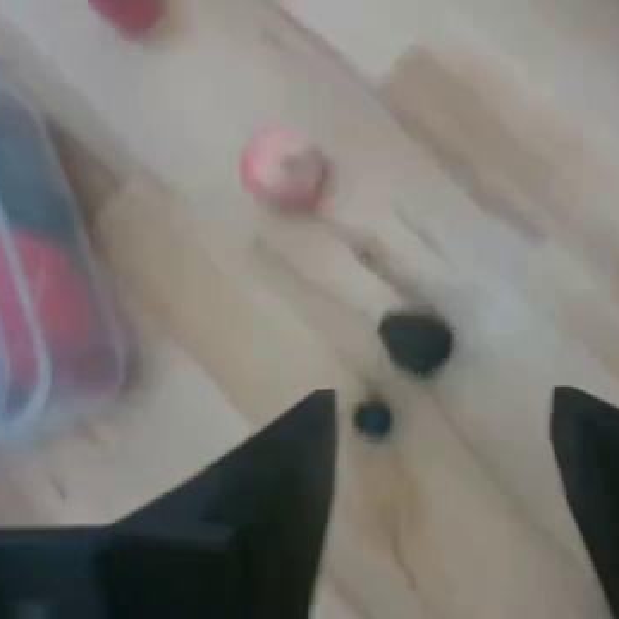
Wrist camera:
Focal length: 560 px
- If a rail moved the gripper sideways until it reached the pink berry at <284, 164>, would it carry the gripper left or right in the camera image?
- Left.
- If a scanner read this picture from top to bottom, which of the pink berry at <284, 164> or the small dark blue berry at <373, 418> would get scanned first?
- The pink berry.
